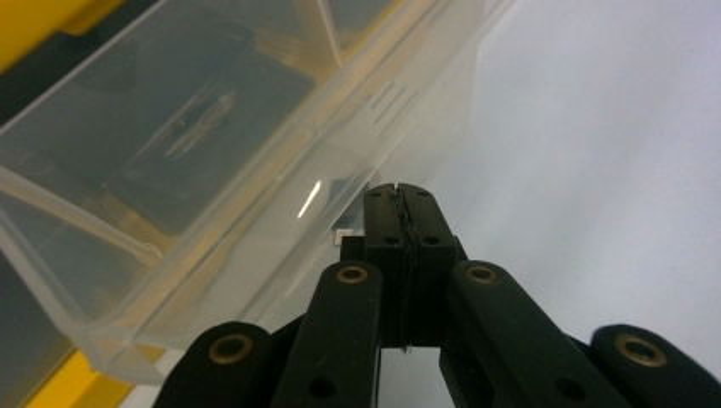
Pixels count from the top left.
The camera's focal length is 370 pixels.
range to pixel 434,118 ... 19 cm
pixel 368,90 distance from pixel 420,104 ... 3 cm
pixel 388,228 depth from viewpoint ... 8 cm
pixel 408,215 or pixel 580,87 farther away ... pixel 580,87
